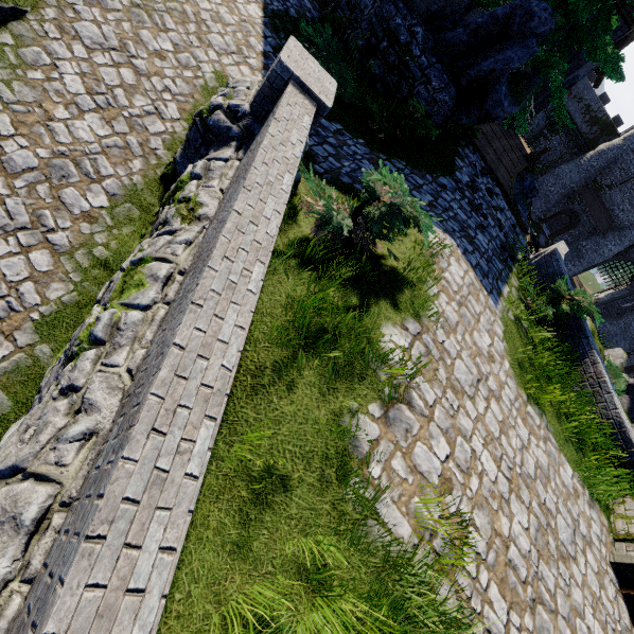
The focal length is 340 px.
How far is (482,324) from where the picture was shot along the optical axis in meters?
5.97

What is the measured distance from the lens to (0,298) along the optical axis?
15.5 ft

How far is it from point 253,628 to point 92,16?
941 centimetres

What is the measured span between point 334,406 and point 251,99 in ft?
16.5

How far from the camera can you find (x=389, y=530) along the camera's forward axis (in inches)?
108

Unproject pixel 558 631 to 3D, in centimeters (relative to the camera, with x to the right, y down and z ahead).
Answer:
(276, 359, 384)

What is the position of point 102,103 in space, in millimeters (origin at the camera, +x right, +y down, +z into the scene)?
(-3821, -3807, 6087)

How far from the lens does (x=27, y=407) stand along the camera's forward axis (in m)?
4.55

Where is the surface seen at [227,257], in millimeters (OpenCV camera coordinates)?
(-774, -519, 2951)

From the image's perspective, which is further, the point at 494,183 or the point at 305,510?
the point at 494,183

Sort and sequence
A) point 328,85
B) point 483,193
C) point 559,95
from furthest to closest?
point 559,95 → point 483,193 → point 328,85

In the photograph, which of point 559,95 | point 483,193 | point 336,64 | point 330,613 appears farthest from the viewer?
point 559,95

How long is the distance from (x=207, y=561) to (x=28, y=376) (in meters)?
3.94

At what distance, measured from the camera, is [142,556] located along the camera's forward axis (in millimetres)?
1798

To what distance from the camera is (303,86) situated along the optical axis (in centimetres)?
509

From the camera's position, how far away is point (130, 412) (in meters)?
2.33

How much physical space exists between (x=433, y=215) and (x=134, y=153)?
6.01m

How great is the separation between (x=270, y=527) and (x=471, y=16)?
16.3 m

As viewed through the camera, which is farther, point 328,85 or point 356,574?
point 328,85

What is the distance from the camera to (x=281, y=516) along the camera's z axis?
2792 millimetres

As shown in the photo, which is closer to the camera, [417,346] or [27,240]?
[417,346]

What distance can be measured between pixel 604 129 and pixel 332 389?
5064 cm

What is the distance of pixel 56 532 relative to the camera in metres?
2.35
